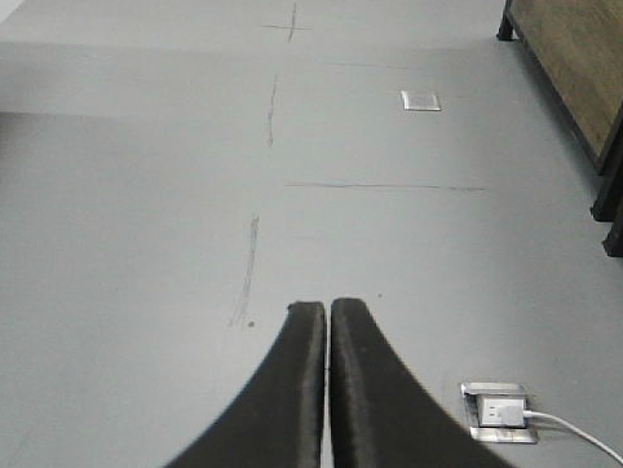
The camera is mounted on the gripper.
From the lens, the spot at (565, 365) is about 4.2 ft away.
Measured in 3D, the distance from the spot at (397, 150) to the spot at (288, 230) is 1.5 ft.
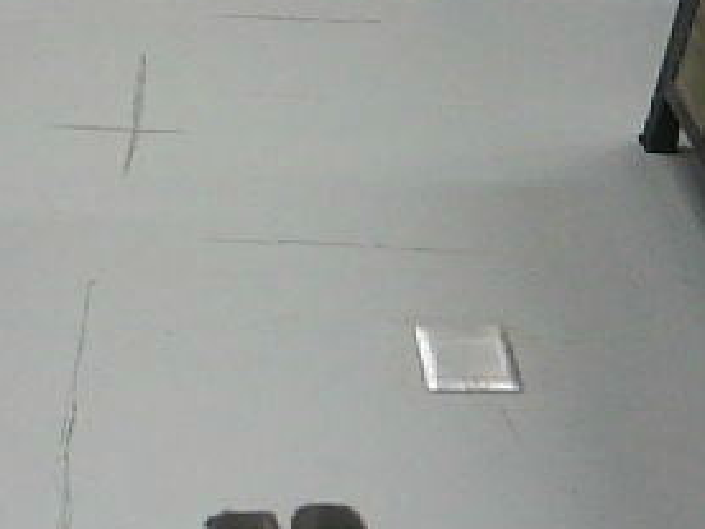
From the lens, the spot at (279, 113) is about 6.6 ft away.
Measured in 3D, the distance from the spot at (95, 208) to the spot at (233, 16) is 2.1 ft.
